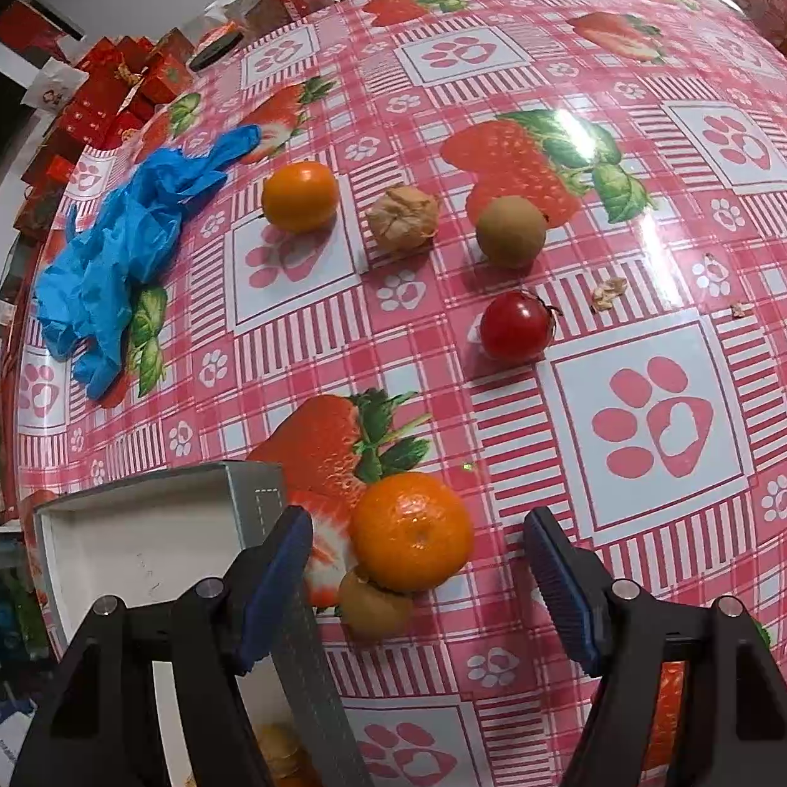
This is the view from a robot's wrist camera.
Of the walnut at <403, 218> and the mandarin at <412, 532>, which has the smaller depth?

The mandarin

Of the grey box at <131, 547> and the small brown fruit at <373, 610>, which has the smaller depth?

The small brown fruit

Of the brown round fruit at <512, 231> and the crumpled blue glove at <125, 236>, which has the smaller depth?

The brown round fruit

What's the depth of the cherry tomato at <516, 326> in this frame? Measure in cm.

11.5 cm

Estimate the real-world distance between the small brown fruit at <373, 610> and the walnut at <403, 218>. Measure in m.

0.135 m

